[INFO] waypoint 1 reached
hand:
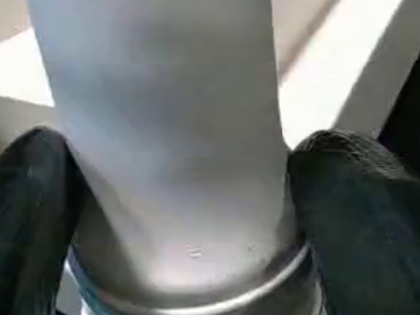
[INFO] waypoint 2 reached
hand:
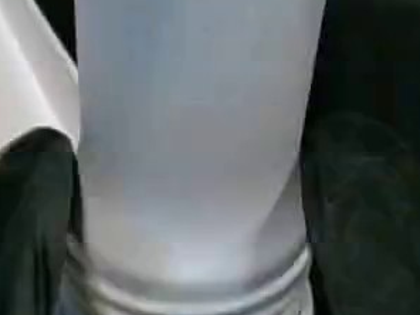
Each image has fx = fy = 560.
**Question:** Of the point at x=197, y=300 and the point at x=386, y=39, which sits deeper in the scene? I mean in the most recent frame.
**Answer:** point at x=386, y=39

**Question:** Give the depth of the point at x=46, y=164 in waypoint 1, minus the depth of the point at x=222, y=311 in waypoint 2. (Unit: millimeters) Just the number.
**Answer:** -35

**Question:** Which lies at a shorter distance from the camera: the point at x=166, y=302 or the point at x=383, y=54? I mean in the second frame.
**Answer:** point at x=166, y=302

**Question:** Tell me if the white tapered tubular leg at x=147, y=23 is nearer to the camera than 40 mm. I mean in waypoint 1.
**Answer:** no

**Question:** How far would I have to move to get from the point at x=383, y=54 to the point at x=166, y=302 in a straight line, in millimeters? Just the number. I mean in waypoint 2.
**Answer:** 235

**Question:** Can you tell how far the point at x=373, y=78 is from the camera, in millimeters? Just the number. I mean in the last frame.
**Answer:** 283

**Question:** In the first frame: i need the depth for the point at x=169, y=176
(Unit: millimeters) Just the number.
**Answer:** 68

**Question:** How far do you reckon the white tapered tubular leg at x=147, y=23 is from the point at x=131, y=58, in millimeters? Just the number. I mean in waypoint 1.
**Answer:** 4

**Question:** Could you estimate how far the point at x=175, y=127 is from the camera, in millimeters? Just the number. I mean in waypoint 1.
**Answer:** 65

